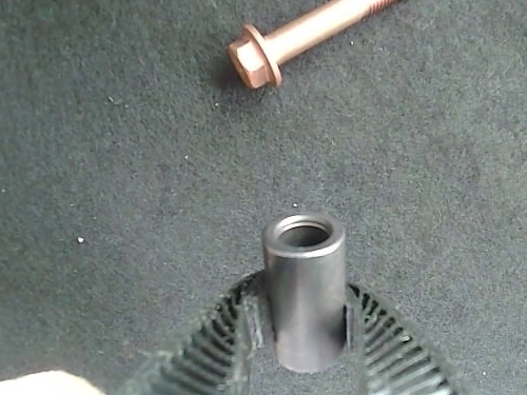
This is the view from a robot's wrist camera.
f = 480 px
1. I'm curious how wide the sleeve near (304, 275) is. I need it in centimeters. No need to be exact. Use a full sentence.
The real width of the sleeve near (304, 275) is roughly 2 cm.
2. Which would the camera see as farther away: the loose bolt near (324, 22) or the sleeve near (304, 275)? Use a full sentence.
Between the loose bolt near (324, 22) and the sleeve near (304, 275), the greater distance from the camera belongs to the loose bolt.
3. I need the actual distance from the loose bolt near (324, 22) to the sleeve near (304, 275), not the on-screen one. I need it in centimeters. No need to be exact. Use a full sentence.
The actual distance between the loose bolt near (324, 22) and the sleeve near (304, 275) is close to 9 cm.
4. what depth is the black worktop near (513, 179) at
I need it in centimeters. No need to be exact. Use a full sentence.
The distance between the lens and the black worktop near (513, 179) is 20 cm.
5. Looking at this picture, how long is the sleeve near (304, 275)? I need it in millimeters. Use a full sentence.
The longest measurement of the sleeve near (304, 275) is around 40 mm.
